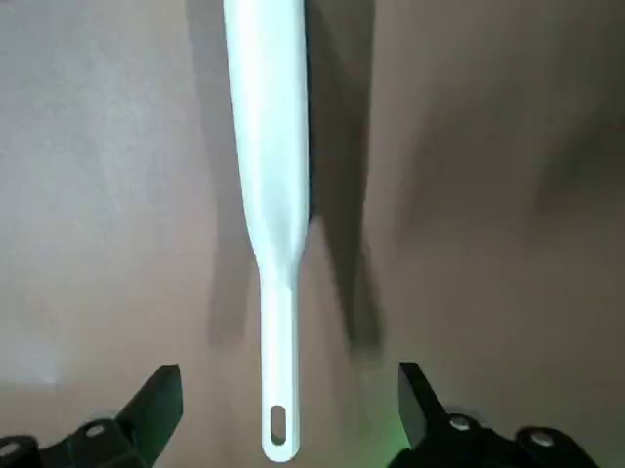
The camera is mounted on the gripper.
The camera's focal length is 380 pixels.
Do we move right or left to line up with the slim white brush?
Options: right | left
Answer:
left
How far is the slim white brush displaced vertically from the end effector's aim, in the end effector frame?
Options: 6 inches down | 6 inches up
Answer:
6 inches up
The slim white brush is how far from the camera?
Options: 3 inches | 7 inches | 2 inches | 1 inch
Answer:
7 inches
